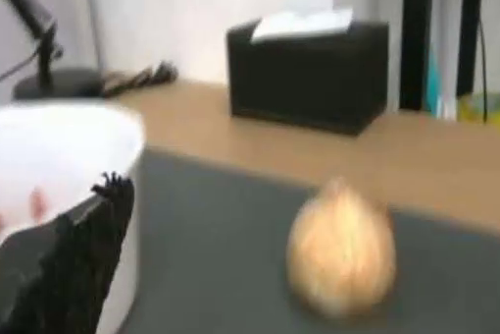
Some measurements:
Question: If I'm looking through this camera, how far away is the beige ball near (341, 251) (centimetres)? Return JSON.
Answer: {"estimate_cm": 31.4}

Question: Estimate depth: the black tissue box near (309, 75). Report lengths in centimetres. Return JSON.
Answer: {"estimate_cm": 61.0}

